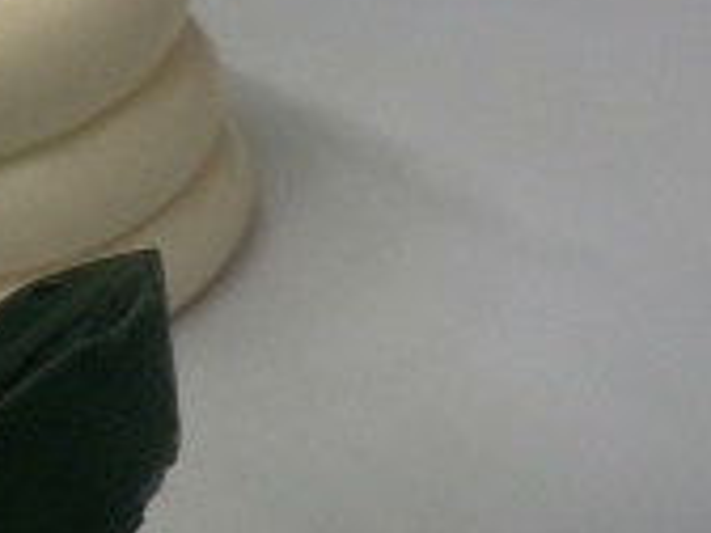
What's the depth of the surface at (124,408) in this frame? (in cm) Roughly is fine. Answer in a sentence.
From the viewpoint of this photo, the surface at (124,408) is 8 centimetres away.
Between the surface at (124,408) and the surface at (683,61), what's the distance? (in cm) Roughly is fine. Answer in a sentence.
Between the surface at (124,408) and the surface at (683,61), the distance is 28 centimetres.
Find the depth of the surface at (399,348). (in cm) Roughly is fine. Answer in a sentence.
The surface at (399,348) appears at a camera distance of 24 centimetres.
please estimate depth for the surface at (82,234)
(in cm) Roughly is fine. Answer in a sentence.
The surface at (82,234) is at a depth of 22 centimetres.
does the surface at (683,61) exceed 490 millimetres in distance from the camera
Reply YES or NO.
NO
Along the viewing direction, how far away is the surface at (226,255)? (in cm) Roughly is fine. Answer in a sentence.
Relative to the camera, the surface at (226,255) sits at a depth of 26 centimetres.
